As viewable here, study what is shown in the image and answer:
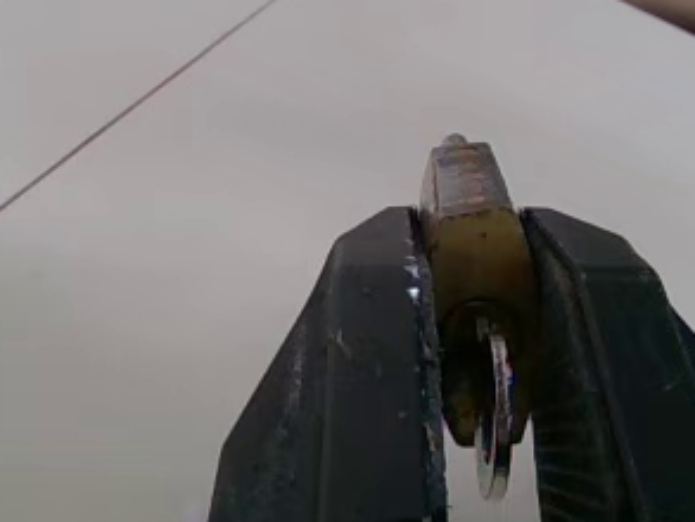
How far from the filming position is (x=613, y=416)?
66 mm

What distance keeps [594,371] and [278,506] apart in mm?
25

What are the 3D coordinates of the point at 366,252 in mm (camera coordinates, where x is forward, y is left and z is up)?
(85, -2, 1)

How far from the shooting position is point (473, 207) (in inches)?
3.81

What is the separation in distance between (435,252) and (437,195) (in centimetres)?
1.4

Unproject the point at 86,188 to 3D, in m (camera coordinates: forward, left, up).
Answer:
(0.306, 0.085, 0.024)

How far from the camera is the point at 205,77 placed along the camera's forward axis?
1.270 ft

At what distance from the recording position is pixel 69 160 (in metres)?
0.314

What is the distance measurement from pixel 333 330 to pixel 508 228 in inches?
1.05

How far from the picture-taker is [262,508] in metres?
0.063

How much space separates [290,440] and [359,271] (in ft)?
0.064

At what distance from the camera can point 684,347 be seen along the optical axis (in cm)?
7.2

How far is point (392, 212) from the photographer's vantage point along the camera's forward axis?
9.7 centimetres

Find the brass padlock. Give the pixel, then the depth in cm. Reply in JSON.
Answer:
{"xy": [473, 259], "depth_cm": 9.0}

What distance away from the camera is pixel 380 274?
0.265ft
